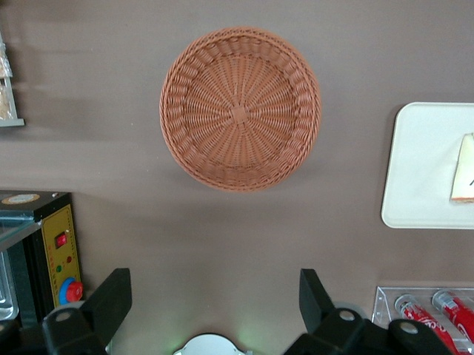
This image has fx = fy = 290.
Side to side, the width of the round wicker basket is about 29 centimeters.
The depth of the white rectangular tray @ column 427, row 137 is 58 centimeters.
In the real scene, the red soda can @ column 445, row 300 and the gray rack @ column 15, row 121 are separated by 99 centimeters, point to point.
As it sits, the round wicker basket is 6 centimeters tall.
